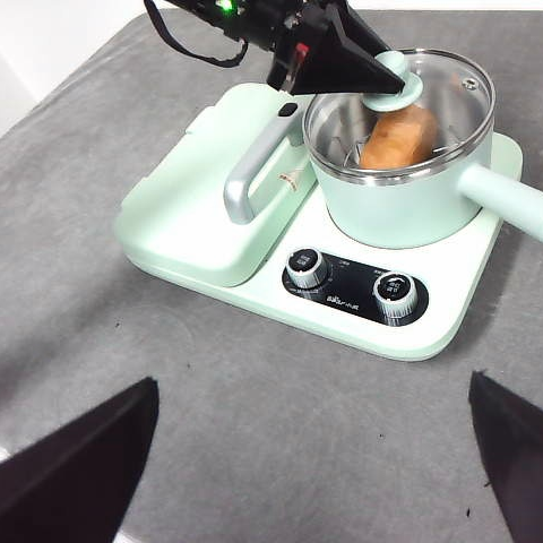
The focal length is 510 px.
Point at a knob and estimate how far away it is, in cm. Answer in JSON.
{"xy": [396, 293], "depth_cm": 40.0}
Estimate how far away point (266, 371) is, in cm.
47.2
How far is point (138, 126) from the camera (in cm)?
78.1
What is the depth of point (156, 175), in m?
0.549
